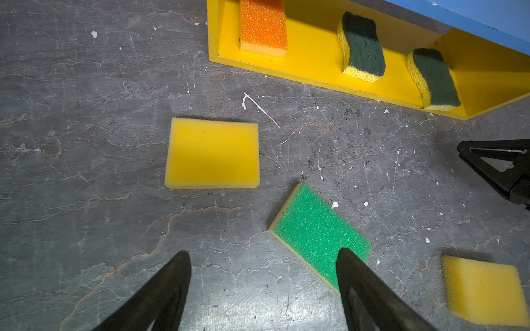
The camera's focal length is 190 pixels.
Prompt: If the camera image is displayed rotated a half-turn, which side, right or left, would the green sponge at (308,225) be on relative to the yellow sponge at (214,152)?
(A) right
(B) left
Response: (B)

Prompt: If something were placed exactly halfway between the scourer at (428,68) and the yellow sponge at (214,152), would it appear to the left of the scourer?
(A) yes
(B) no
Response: (A)

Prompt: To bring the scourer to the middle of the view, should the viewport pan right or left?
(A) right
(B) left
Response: (A)

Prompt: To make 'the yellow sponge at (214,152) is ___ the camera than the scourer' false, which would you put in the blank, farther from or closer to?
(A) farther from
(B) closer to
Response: (A)

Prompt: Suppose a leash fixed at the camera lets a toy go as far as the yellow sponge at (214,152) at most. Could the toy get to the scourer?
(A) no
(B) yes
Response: (A)

